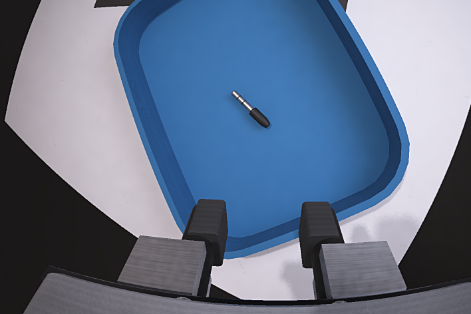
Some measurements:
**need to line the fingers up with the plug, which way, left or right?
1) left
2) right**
1)

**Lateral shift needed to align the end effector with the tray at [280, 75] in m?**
0.015 m to the right.

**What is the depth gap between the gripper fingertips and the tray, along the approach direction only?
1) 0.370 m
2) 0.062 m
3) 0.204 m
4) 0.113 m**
3)

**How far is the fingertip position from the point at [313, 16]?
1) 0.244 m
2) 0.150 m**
1)

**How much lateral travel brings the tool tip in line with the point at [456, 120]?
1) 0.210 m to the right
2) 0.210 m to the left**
1)

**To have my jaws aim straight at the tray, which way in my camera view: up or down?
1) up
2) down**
1)

